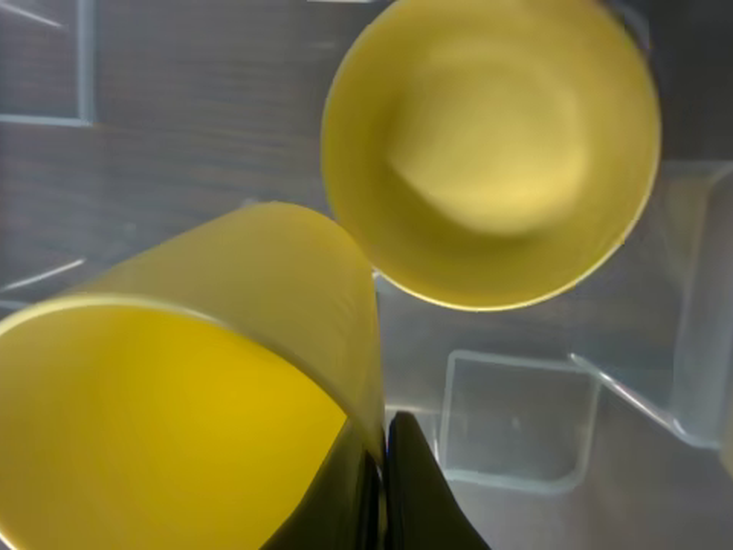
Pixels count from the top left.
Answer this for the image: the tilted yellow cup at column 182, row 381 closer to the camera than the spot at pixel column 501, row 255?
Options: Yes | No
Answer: Yes
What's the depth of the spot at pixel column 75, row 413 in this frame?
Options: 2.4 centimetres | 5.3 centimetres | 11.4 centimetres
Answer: 11.4 centimetres
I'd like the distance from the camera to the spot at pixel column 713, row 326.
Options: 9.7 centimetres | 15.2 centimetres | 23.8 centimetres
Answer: 23.8 centimetres
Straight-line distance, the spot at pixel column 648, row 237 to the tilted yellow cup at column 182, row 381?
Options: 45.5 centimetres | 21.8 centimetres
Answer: 21.8 centimetres
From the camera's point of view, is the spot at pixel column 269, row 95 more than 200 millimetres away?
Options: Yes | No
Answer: Yes
